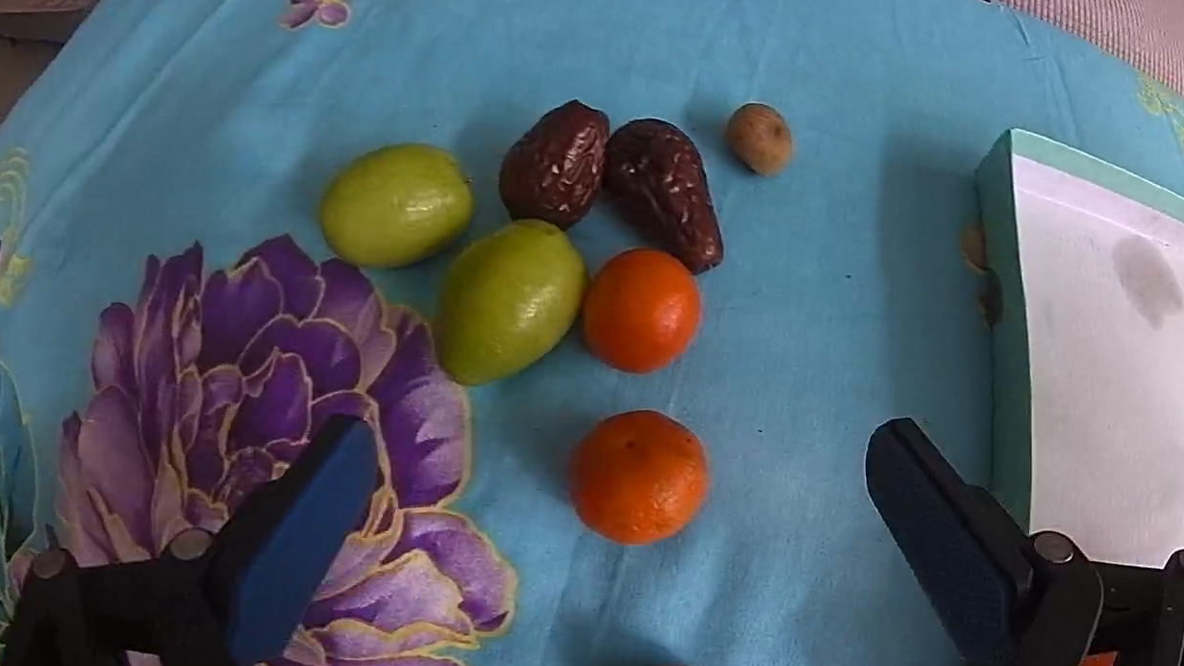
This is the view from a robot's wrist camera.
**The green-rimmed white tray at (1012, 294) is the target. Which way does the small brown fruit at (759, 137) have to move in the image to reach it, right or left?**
right

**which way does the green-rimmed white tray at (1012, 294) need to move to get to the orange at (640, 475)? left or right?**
left

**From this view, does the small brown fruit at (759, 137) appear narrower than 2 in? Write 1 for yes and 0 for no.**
1

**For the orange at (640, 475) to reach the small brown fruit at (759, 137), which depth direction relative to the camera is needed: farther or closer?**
farther

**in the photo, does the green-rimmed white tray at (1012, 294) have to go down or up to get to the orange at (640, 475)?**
down

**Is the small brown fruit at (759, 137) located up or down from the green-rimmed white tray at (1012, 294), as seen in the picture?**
up

